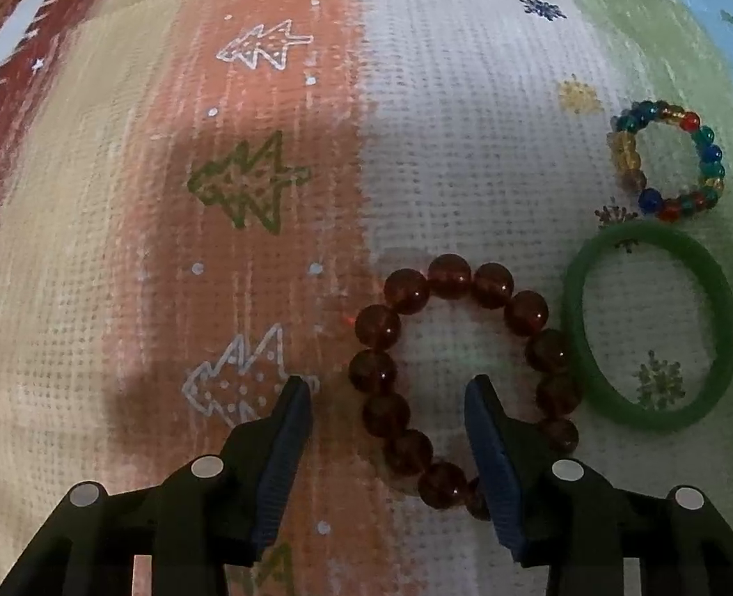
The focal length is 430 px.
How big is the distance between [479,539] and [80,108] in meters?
0.241

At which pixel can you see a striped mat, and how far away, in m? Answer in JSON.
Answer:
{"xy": [448, 33], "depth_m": 0.159}

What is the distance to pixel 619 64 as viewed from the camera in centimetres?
15.5

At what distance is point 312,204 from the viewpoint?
0.445 feet

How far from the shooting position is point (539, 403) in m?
0.114

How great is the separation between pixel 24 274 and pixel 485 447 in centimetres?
17.8

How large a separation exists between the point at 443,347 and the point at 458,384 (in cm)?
1.1

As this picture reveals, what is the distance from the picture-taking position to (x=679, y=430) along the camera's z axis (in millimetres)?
107

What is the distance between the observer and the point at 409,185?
13.7 cm

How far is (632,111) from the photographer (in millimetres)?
145

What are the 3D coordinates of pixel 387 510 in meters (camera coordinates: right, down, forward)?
(0.005, 0.058, 0.106)

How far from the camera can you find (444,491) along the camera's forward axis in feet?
0.347

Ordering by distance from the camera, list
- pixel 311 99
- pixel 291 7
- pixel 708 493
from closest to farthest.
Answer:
pixel 708 493, pixel 311 99, pixel 291 7

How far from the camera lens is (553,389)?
0.368 feet

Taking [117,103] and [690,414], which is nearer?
[690,414]

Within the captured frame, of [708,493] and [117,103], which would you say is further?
[117,103]

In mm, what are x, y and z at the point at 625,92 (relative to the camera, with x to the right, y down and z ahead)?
(116, -92, 150)

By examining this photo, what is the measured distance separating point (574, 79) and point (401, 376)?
0.475 feet
